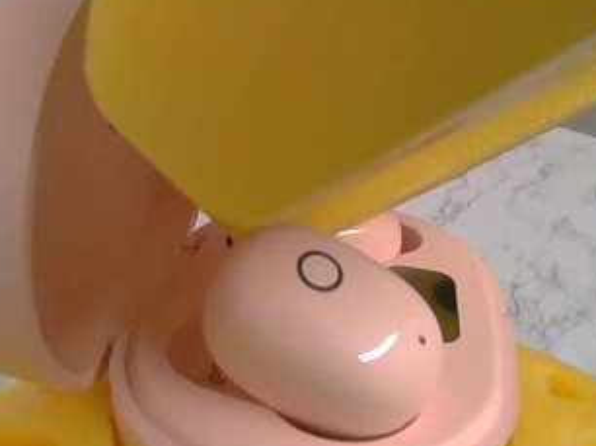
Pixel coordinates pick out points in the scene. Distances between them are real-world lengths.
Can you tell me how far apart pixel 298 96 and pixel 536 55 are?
0.01m

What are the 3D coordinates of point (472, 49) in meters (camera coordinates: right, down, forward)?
(0.008, -0.008, 0.034)

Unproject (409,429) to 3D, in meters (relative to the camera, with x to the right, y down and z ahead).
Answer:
(0.009, 0.017, 0.066)

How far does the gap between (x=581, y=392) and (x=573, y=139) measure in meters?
0.59

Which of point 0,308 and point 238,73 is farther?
point 0,308

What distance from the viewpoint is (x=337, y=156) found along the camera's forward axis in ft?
0.13

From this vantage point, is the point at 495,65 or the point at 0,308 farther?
the point at 0,308

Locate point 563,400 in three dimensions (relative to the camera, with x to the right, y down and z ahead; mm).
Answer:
(26, 17, 77)

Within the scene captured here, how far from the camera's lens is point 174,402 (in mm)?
66

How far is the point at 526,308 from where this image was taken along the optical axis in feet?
1.57

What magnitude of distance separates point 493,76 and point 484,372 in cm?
4.4

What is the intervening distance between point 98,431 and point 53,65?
33 mm

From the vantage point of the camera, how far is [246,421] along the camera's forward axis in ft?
0.21

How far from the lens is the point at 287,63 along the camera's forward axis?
0.04 m

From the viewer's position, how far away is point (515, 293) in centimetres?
48.9

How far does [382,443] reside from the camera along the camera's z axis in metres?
0.06

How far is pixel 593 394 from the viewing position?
7.8 centimetres

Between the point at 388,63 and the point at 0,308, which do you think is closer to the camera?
the point at 388,63

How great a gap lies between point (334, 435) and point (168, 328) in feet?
0.07

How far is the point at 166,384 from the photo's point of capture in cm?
6.8
